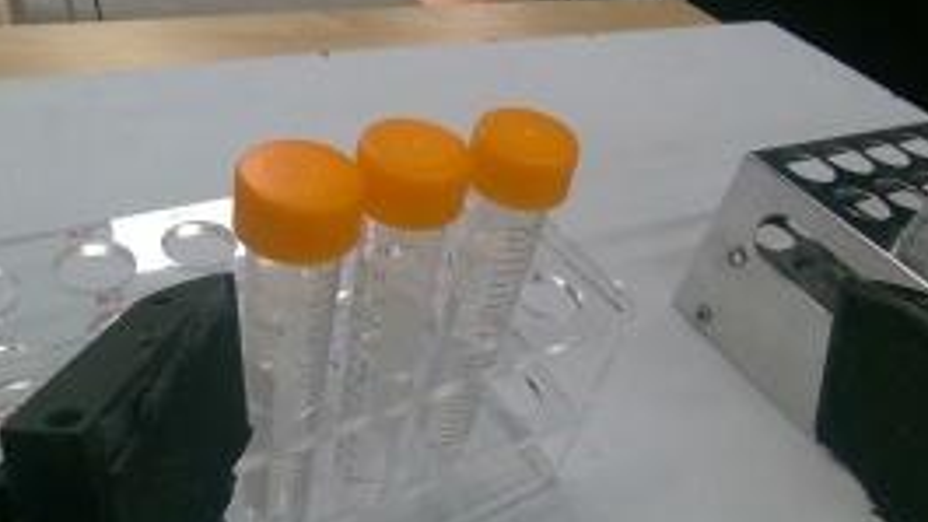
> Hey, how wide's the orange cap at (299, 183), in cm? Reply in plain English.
The estimated width of the orange cap at (299, 183) is 1.9 cm.
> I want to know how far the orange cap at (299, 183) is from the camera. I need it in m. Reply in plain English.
Looking through the camera, the orange cap at (299, 183) is about 0.120 m away.
